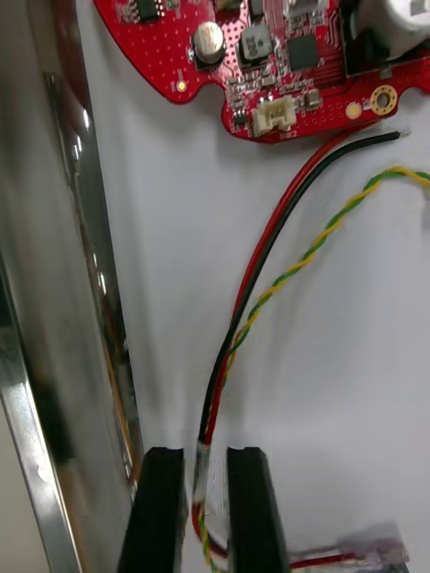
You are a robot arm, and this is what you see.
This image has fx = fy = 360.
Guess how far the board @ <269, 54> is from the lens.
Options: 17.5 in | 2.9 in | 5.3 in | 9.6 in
2.9 in
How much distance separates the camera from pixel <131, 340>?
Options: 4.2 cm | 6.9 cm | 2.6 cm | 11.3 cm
11.3 cm
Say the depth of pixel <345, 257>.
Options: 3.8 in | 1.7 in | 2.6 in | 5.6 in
3.8 in
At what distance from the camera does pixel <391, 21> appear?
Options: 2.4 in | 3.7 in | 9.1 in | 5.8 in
2.4 in
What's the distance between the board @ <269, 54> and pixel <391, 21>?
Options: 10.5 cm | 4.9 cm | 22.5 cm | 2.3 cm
2.3 cm
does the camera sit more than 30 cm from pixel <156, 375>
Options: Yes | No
No
